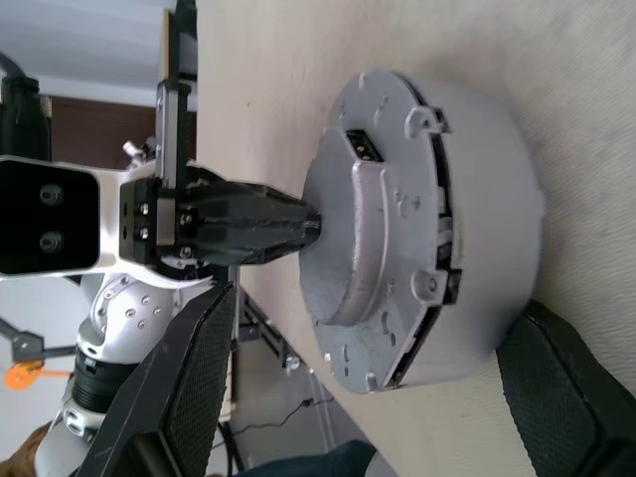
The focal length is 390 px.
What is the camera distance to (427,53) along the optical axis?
5.33 inches

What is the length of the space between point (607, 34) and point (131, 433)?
0.120 meters

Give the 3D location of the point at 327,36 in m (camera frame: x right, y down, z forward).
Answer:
(0.006, -0.106, 0.204)

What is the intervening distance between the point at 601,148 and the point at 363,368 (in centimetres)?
7.5

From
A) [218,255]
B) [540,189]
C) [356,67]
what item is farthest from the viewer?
[356,67]

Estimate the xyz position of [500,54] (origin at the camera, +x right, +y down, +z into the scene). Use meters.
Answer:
(0.051, -0.051, 0.108)

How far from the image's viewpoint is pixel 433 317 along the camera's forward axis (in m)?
0.080

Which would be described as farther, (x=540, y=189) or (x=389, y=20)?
(x=389, y=20)

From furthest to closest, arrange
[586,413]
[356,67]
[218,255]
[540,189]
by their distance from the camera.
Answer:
[356,67]
[218,255]
[540,189]
[586,413]

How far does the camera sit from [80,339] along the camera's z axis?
10.31 inches

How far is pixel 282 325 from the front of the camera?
271 millimetres

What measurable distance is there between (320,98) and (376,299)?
0.489 ft

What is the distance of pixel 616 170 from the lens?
0.270 feet

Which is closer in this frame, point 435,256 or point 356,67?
point 435,256

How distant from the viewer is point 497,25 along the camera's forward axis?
10.9 centimetres

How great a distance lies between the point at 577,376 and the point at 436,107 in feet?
0.191

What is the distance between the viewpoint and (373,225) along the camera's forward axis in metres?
0.091

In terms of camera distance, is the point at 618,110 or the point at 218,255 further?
the point at 218,255

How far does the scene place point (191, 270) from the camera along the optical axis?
0.599 feet

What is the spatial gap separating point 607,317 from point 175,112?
0.161m

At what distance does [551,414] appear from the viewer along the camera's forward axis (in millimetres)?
71

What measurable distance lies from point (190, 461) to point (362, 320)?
52 mm

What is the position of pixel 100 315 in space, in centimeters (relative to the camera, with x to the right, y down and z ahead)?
(-13.9, 5.0, 24.9)
